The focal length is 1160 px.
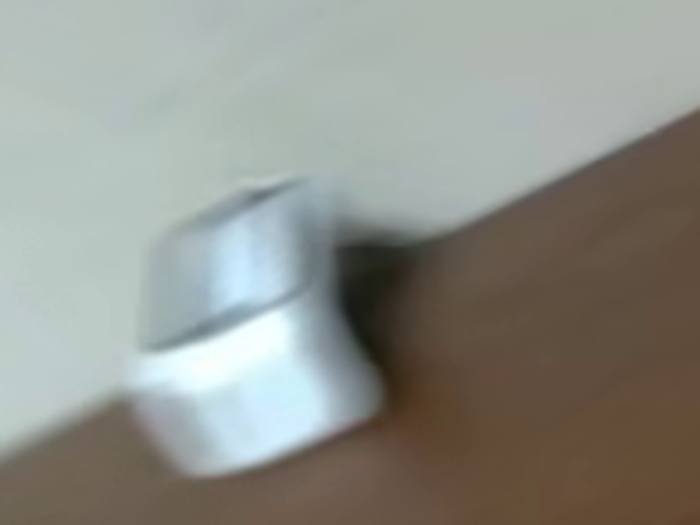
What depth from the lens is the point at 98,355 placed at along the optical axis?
0.724 m

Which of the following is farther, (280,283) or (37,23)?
(37,23)

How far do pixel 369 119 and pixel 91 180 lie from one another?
0.160 metres

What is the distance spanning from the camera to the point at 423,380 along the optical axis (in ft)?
1.690

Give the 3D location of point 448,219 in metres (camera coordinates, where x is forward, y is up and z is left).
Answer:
(0.636, 0.023, -0.056)

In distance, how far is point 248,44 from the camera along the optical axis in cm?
60.6

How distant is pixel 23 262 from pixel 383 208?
21.4cm

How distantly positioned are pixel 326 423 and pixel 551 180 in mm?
184

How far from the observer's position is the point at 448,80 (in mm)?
594

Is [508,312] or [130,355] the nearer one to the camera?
[508,312]

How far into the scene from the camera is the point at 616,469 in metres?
0.384

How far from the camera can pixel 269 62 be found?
608 mm

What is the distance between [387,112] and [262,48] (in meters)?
0.070

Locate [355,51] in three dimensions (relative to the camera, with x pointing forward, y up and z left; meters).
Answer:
(0.596, 0.106, -0.005)

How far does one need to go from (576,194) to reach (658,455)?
224 millimetres

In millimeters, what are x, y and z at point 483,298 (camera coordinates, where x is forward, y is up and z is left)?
(543, -17, -64)

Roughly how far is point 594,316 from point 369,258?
20.5 centimetres

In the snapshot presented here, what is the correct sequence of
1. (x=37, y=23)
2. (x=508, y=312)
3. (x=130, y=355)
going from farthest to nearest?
(x=130, y=355) → (x=37, y=23) → (x=508, y=312)

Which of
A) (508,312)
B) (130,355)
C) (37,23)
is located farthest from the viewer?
(130,355)

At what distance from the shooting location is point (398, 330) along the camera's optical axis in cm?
57.1

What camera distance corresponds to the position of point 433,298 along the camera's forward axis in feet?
1.889

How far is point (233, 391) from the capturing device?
1.704ft
